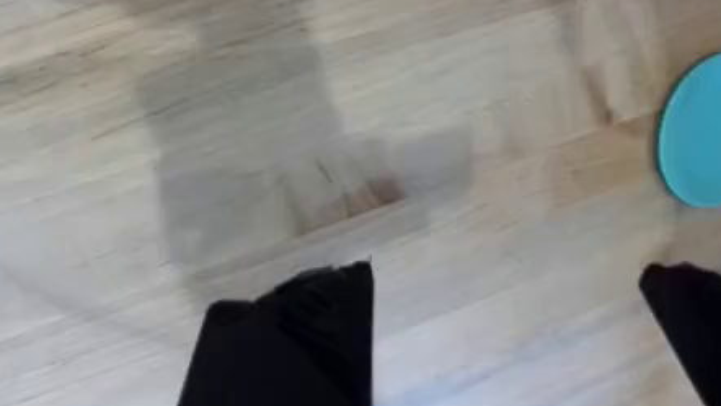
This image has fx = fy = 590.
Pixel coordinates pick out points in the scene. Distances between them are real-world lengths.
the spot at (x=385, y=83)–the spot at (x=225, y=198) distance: 120 millimetres
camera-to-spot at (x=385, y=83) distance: 371 millimetres
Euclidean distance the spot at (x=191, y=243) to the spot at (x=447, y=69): 192 millimetres
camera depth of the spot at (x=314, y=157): 368 millimetres
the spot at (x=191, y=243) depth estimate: 357 millimetres
